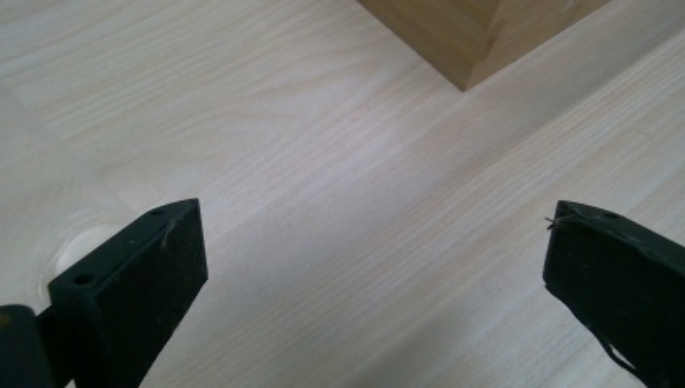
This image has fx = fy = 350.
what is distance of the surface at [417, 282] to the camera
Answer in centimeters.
Around 13.9 cm.
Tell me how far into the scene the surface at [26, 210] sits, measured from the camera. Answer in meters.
The depth is 0.159 m.
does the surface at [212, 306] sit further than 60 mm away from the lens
Yes
